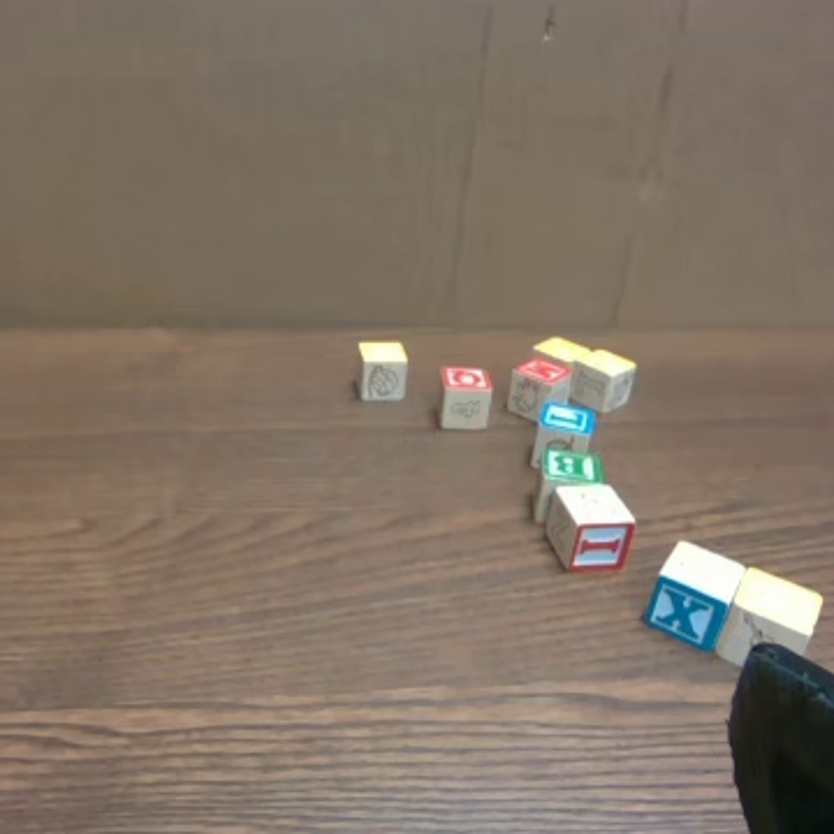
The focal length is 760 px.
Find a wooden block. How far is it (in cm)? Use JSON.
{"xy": [698, 582], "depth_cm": 31.8}
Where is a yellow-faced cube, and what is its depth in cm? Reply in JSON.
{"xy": [605, 371], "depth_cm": 49.4}
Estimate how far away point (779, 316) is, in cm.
65.7
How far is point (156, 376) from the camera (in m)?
0.54
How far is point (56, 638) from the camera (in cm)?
32.2
